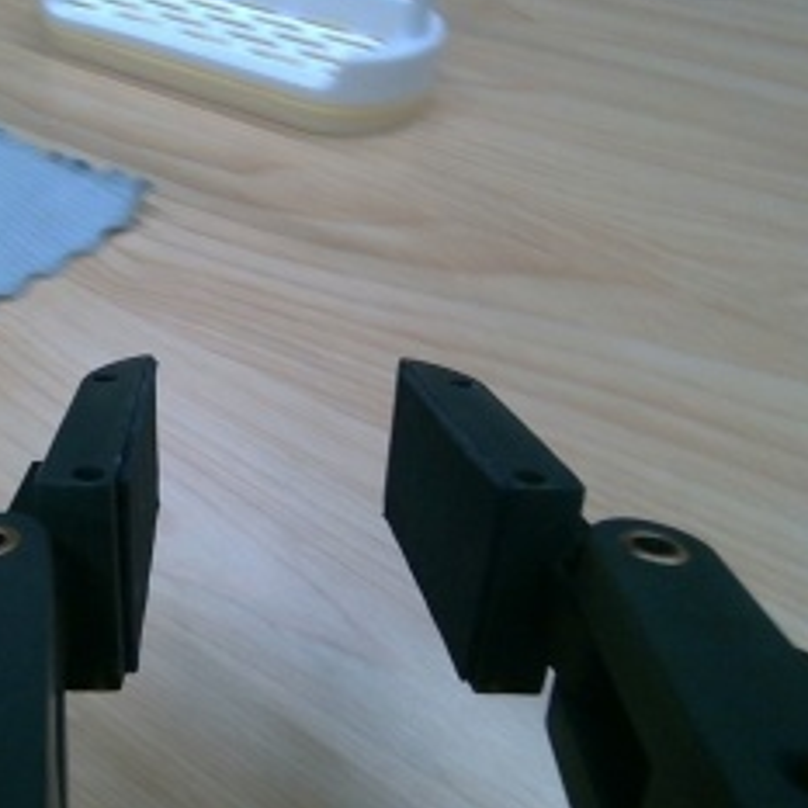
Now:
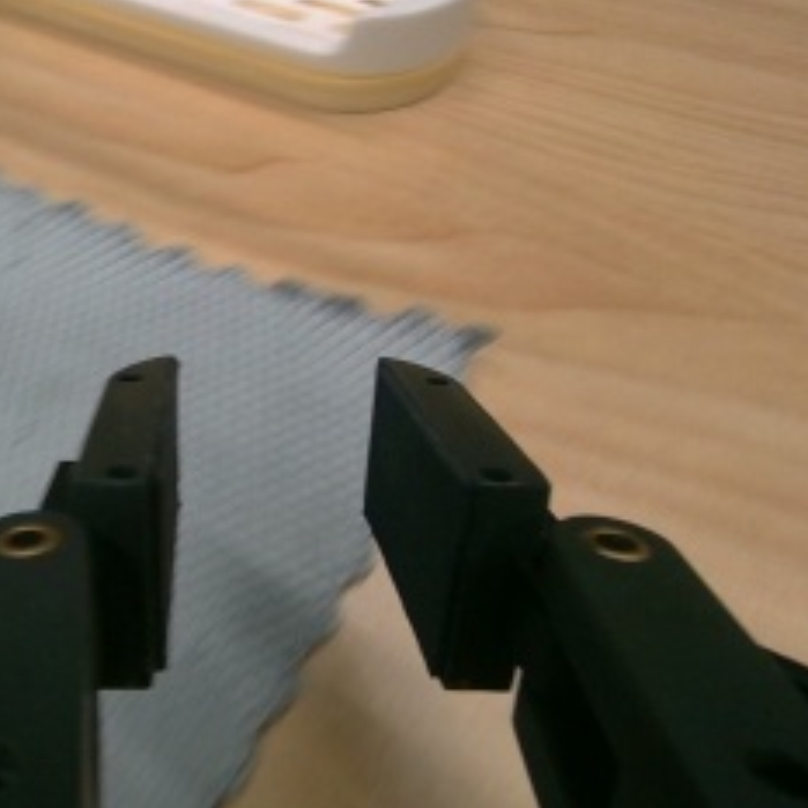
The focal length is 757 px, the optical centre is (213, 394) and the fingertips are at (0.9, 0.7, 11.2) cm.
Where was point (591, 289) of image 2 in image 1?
[520, 261]
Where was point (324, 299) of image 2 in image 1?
[312, 259]
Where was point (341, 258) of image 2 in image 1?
[327, 233]
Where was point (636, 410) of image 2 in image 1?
[550, 341]
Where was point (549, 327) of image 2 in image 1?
[486, 284]
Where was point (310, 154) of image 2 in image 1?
[305, 163]
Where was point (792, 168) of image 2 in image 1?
[681, 187]
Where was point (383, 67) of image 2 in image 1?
[364, 100]
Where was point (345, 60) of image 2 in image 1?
[334, 94]
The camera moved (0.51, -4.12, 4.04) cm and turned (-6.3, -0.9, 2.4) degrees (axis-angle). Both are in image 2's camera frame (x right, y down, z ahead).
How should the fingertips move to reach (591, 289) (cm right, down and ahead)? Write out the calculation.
Same point in image 1: (520, 261)
Lens distortion: small
Corrected for the turn = (520, 261) rotated by (6.3, 0.9, -2.4) degrees = (535, 158)
Parallax in y = 158 − 289 = -131 px
Pixels from centre = 158 − 394 = -236 px
Depth = (focal length × move down − pixels from centre × move ahead) ÷ parallax = (757 × (-4.12) − (-236) × 4.04) ÷ (-131) = (-3118.84 − (-953.44)) ÷ (-131) = -2165.4 ÷ (-131) = 16.5 cm
Right of the camera = (x − centre x) × depth ÷ focal length = (591 − 213) × 16.5 ÷ 757 = 8.2 cm
Down from the camera = (y − centre y) × depth ÷ focal length = (289 − 394) × 16.5 ÷ 757 = -2.3 cm
Offset = (right, down, depth) − fingertips = (8.2, -2.3, 16.5) − (0.9, 0.7, 11.2) = (7.3, -3.0, 5.3) cm
If I closed now, would that point be between the fingertips? no
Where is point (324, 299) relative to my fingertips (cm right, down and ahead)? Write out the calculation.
Same point in image 1: (312, 259)
Lens distortion: small
Corrected for the turn = (312, 259) rotated by (6.3, 0.9, -2.4) degrees = (319, 166)
Parallax in y = 166 − 299 = -133 px
Pixels from centre = 166 − 394 = -228 px
Depth = (focal length × move down − pixels from centre × move ahead) ÷ parallax = (757 × (-4.12) − (-228) × 4.04) ÷ (-133) = (-3118.84 − (-921.12)) ÷ (-133) = -2197.72 ÷ (-133) = 16.5 cm
Right of the camera = (x − centre x) × depth ÷ focal length = (324 − 213) × 16.5 ÷ 757 = 2.4 cm
Down from the camera = (y − centre y) × depth ÷ focal length = (299 − 394) × 16.5 ÷ 757 = -2.1 cm
Offset = (right, down, depth) − fingertips = (2.4, -2.1, 16.5) − (0.9, 0.7, 11.2) = (1.5, -2.8, 5.3) cm
If I closed now, would that point be between the fingertips? no
